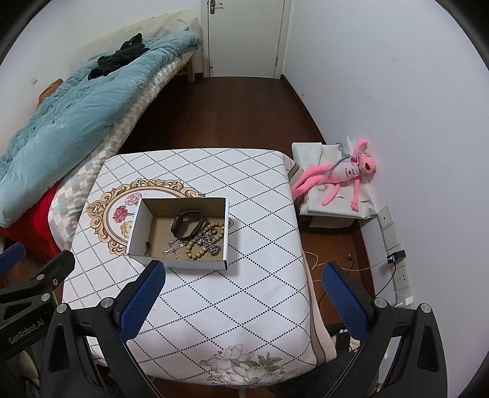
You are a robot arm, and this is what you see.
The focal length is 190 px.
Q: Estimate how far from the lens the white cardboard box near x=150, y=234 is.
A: Depth: 37.4 centimetres.
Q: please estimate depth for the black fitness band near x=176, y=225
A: Around 35.5 centimetres.
